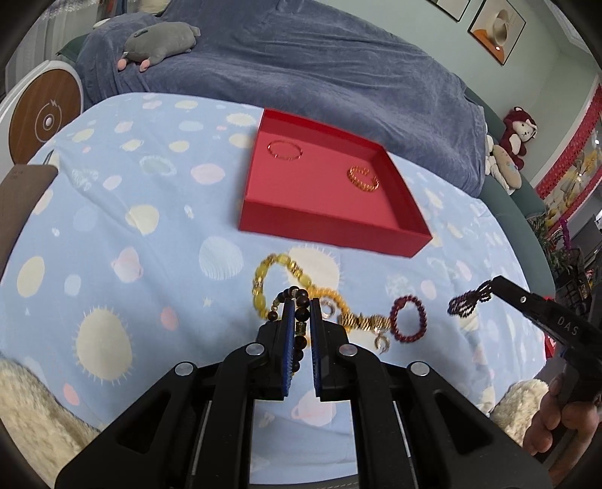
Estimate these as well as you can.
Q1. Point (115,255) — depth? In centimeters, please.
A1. about 17.4 cm

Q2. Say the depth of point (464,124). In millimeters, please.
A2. about 1063 mm

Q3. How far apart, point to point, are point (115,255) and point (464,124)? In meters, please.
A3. about 1.703 m

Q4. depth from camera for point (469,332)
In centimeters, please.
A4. about 25.4 cm

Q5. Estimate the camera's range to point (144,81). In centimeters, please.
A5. about 60.7 cm

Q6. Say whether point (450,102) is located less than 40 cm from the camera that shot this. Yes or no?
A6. no

